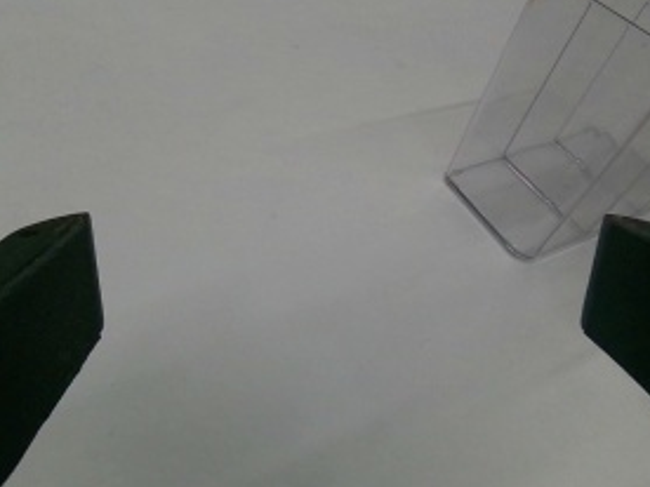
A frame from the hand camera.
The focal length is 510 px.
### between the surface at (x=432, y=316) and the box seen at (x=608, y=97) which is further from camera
The surface at (x=432, y=316), it's more distant.

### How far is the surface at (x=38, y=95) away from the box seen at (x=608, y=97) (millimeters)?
It's about 243 millimetres.

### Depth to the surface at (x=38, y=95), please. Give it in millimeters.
Its depth is about 238 millimetres.

